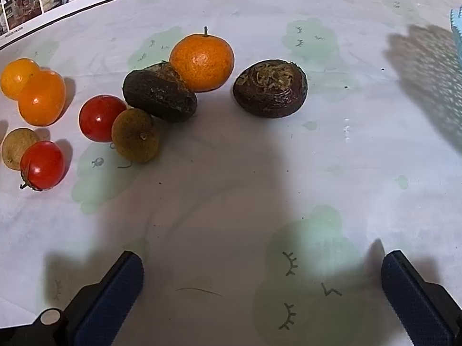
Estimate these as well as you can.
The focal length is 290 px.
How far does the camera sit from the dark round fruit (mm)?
approximately 148 millimeters
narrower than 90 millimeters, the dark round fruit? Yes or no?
yes
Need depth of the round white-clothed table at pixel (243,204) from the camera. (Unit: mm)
approximately 129 millimeters
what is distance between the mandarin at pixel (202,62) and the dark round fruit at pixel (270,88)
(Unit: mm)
approximately 42 millimeters
